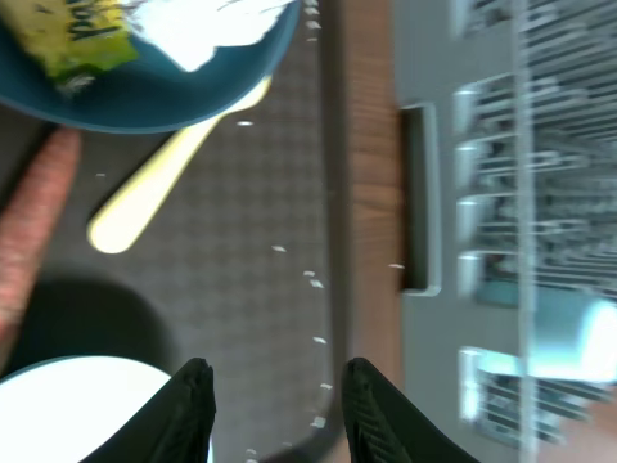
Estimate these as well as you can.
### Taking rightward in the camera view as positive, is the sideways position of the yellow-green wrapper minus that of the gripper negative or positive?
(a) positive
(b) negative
(b)

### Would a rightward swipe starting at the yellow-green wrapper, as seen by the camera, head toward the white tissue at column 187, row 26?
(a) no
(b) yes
(b)

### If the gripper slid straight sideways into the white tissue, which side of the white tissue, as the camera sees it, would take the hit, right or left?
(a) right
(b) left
(a)

